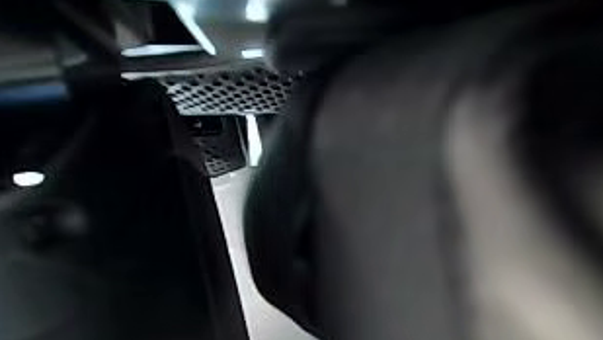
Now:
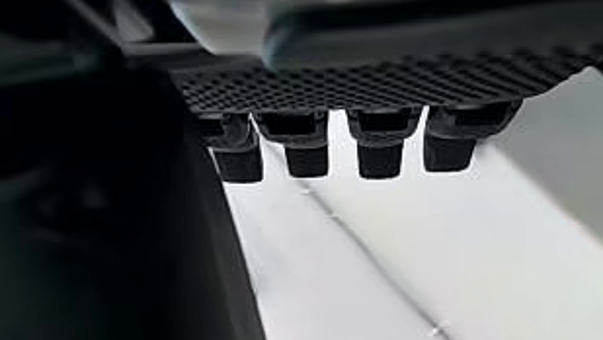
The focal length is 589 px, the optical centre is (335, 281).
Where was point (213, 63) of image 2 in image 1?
on the gripper
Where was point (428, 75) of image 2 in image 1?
on the gripper
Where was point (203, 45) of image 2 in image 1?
on the gripper
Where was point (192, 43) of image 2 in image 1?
on the gripper
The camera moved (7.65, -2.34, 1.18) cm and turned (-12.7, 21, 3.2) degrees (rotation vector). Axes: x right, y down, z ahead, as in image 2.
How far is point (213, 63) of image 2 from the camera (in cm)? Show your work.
Match in image 1: it moves with the camera, so can't triangulate
Depth by eye ≈ 7.7 cm
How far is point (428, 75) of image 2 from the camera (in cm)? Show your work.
Match in image 1: it moves with the camera, so can't triangulate
Depth by eye ≈ 8.6 cm
